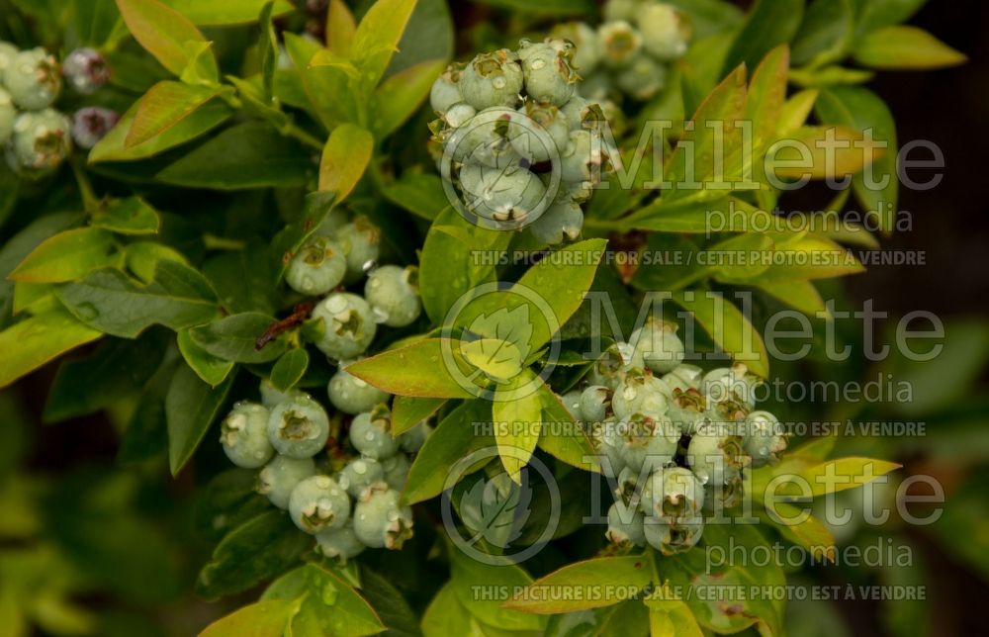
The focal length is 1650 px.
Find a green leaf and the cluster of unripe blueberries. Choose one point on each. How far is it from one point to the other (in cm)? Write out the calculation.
Green leaf: pixel (138, 300), depth ≈ 29.8 cm
Cluster of unripe blueberries: pixel (309, 430), depth ≈ 28.8 cm
Offset in the image plane ≈ 3.9 cm
Depth offset = 29.8 − 28.8 = 1.0 cm
Total distance = √(offset in the image plane² + depth offset²) = √(3.9² + 1.0²) = 4.0 cm
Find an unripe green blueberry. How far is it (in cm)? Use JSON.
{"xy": [345, 325], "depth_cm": 29.1}
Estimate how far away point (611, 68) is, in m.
0.35
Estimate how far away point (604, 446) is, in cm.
28.2
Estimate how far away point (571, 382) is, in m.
0.29
